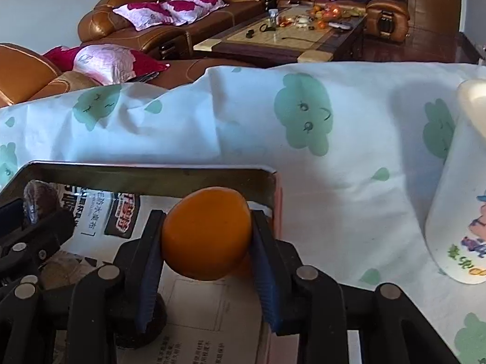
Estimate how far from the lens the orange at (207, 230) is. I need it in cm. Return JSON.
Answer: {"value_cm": 10}
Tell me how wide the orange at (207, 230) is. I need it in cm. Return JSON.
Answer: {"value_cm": 3}
